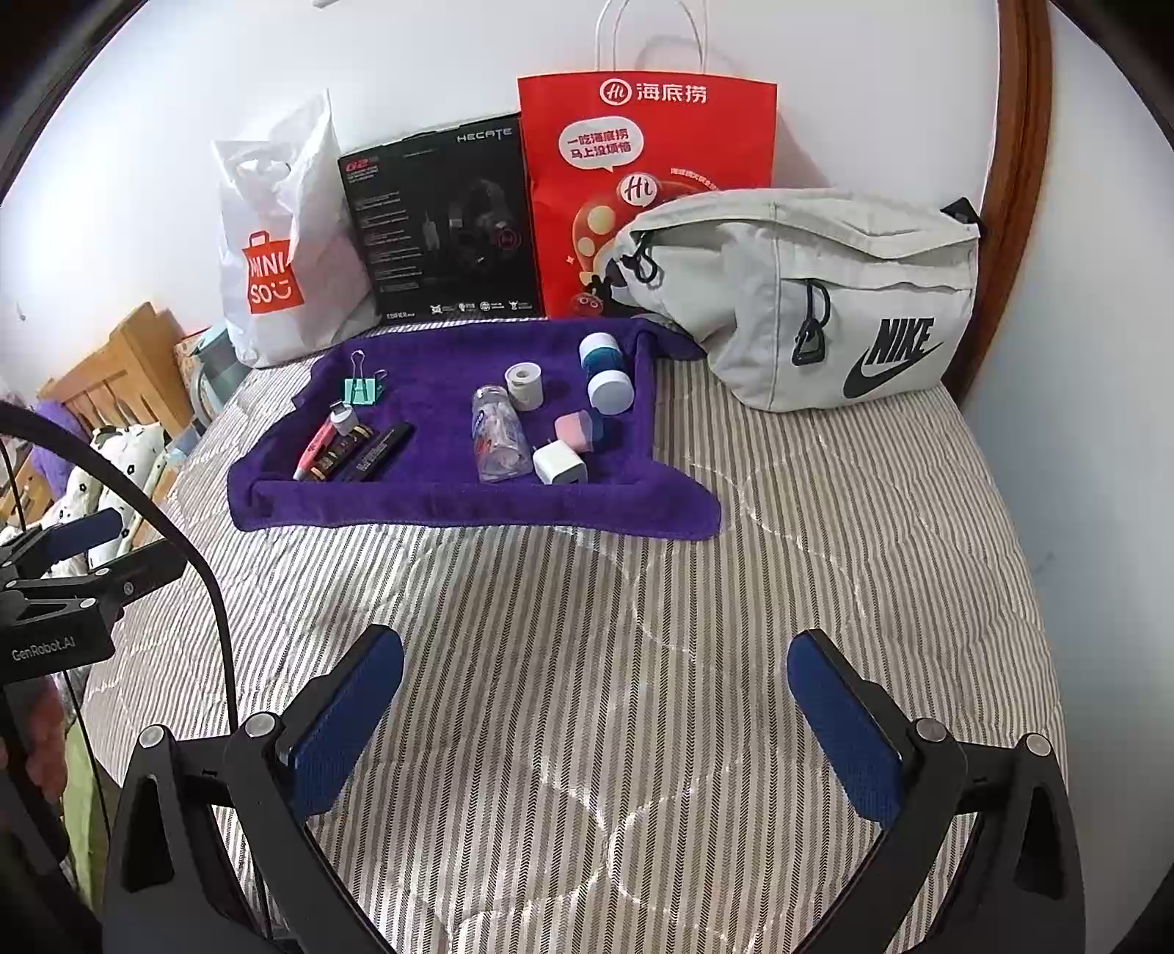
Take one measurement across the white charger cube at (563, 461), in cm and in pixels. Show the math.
Actual size ≈ 3.4 cm
Edges: (533, 465), (582, 460)
Size in the image = sqrt((582 - 533)^2 + (465 - 460)^2) = 49 px
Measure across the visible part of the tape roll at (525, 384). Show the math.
Actual size ≈ 4.3 cm
Edges: (521, 362), (526, 412)
Size in the image = sqrt((526 - 521)^2 + (412 - 362)^2) = 50 px
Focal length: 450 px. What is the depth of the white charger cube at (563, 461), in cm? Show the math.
Depth = focal length * actual size / size in the image = 450 * 3.4 / 49 = 31.2 cm
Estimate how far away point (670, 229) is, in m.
0.305
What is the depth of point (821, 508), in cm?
30.2
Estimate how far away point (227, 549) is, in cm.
30.4
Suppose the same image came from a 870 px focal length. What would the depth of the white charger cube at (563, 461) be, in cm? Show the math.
Depth = focal length * actual size / size in the image = 870 * 3.4 / 49 = 60.4 cm
